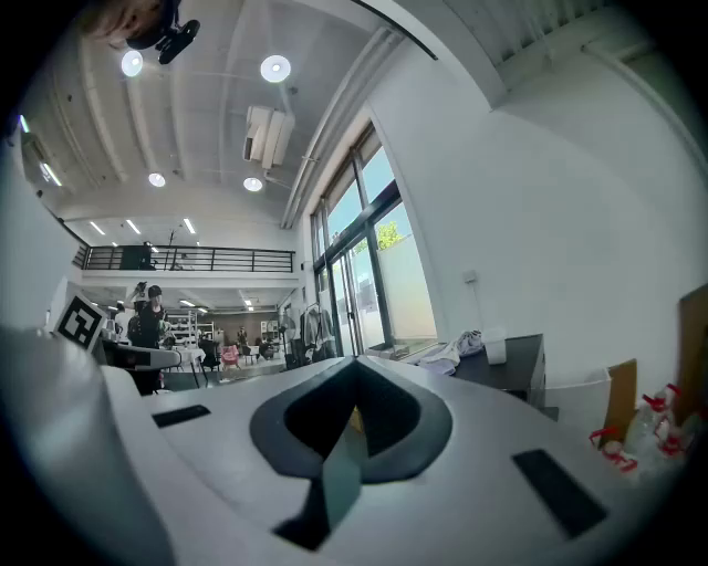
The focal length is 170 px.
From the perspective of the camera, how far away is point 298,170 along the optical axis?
442.7 cm

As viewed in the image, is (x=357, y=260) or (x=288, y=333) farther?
(x=288, y=333)

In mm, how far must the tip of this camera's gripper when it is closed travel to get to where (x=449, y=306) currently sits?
1376

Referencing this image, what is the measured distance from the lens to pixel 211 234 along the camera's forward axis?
4.245m

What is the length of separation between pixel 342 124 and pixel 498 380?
449.6cm

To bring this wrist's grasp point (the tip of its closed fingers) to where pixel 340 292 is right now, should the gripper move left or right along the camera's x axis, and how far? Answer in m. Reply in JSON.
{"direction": "left", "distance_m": 0.372}

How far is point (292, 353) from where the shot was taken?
434.2cm

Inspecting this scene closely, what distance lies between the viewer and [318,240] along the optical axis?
16.777 feet

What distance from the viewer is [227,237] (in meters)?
4.530

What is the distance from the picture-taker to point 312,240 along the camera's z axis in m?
5.375

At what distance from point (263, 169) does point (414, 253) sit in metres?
5.118

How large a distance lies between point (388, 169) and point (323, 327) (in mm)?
3386

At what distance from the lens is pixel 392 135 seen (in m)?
1.735

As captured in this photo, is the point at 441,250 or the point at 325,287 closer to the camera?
the point at 441,250

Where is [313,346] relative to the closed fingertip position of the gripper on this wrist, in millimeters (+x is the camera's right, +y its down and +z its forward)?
(-963, 1507, 3389)

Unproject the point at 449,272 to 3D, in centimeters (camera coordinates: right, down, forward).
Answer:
(74.6, -3.5, 124.5)

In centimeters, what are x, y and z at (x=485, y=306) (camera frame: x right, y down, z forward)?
(90.7, 21.3, 100.5)

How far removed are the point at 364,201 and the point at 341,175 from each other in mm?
1707

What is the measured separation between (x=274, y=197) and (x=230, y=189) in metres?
1.678

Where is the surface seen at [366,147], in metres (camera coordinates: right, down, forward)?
(0.199, -2.693, 2.962)

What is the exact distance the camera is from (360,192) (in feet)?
9.572

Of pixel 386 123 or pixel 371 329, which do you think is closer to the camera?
pixel 386 123

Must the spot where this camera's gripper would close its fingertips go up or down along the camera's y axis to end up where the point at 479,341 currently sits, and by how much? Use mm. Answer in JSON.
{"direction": "down", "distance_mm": 227}

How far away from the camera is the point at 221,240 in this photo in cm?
441.2

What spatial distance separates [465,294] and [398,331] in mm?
1226

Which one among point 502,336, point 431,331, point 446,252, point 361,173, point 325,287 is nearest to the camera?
point 502,336

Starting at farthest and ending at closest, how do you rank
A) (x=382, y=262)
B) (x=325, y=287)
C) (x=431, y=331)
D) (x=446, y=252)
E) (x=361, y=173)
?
1. (x=325, y=287)
2. (x=361, y=173)
3. (x=382, y=262)
4. (x=431, y=331)
5. (x=446, y=252)
